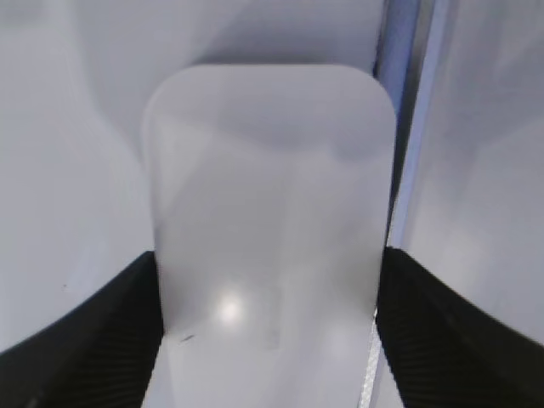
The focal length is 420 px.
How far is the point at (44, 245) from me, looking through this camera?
13.8 cm, roughly.
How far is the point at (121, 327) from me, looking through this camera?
9.0 cm, roughly.
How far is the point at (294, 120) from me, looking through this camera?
9.8 cm, roughly.
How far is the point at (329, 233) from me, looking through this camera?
10.8 cm, roughly.
